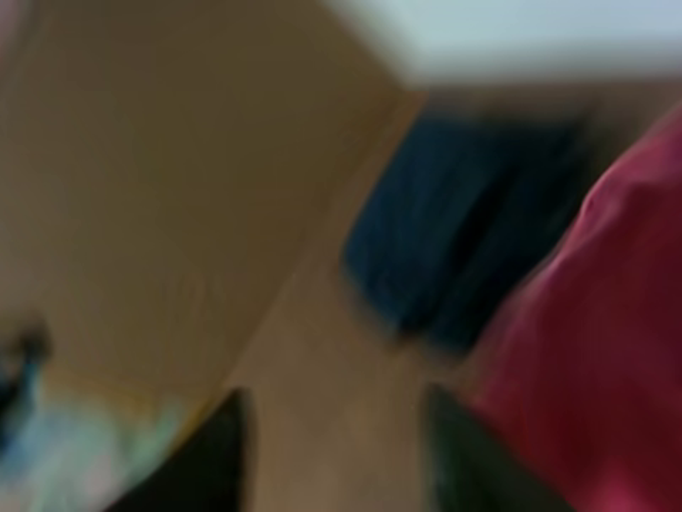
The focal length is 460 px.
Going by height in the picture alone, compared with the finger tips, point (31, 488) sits lower.
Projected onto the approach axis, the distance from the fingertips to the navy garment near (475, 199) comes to 33.9 centimetres.
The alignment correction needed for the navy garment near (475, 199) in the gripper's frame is 12.9 centimetres to the right and 6.1 centimetres down.
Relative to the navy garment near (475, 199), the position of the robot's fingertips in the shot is lower.
